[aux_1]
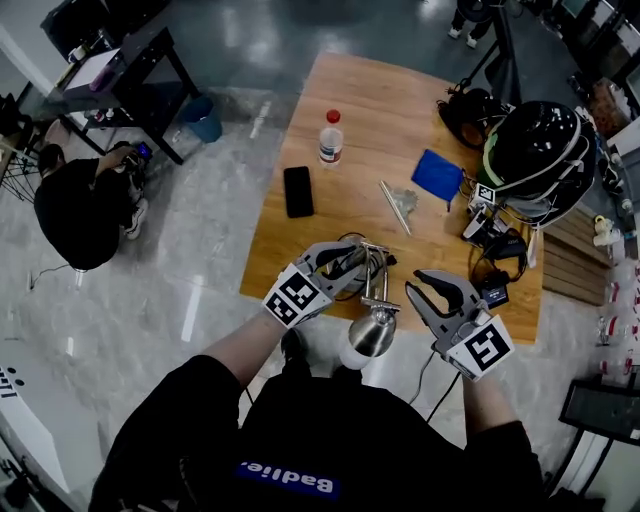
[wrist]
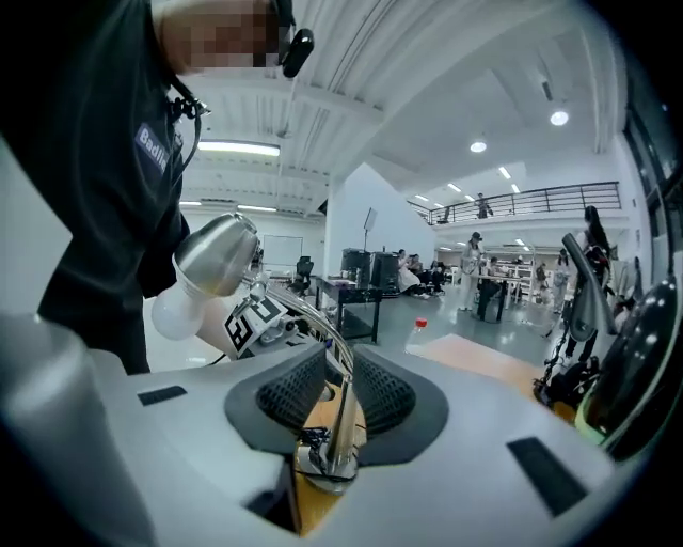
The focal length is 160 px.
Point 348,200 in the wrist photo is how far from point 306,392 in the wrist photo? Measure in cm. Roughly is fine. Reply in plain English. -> Taking depth into account, point 306,392 in the wrist photo and point 348,200 in the wrist photo are 329 cm apart.
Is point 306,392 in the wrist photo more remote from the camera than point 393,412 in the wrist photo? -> Yes
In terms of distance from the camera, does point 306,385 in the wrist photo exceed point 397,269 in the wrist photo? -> No
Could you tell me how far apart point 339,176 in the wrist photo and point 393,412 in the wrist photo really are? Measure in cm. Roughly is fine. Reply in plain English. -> Taking depth into account, point 339,176 in the wrist photo and point 393,412 in the wrist photo are 320 cm apart.
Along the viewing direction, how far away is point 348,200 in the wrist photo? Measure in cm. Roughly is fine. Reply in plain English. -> Point 348,200 in the wrist photo appears at a camera distance of 303 cm.
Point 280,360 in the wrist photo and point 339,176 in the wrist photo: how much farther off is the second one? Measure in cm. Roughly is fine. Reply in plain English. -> From the camera, point 339,176 in the wrist photo is more distant than point 280,360 in the wrist photo by 264 cm.
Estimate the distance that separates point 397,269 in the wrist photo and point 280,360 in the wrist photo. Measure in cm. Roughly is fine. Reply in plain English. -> Taking depth into account, point 397,269 in the wrist photo and point 280,360 in the wrist photo are 382 cm apart.
